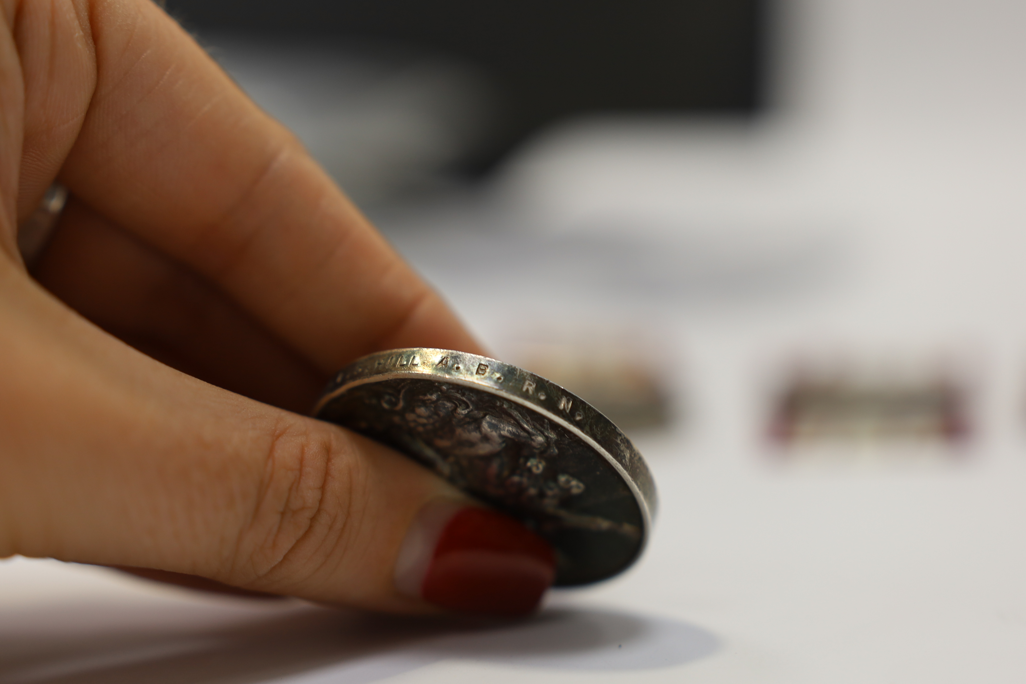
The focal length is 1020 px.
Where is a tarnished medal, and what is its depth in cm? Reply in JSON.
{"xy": [509, 449], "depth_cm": 9.8}
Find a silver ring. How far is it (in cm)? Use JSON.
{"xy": [41, 224], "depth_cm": 11.9}
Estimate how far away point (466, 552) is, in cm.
10.4
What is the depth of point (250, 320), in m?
0.139
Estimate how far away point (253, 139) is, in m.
0.122
